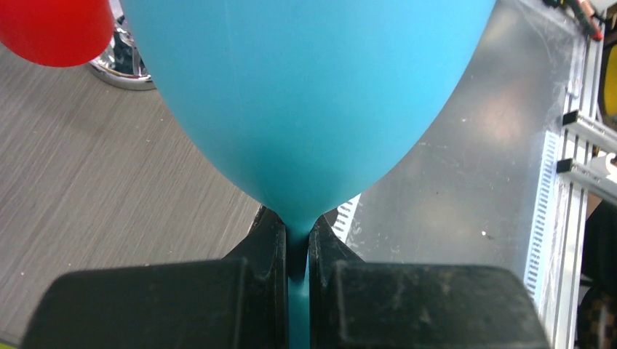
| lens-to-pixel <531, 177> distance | 0.600 metres |
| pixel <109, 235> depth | 0.388 metres |
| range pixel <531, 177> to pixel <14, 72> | 0.839 metres |
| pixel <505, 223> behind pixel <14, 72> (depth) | 0.165 metres |
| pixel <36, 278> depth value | 0.358 metres |
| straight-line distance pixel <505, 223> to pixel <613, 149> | 0.348 metres |
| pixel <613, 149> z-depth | 0.666 metres |
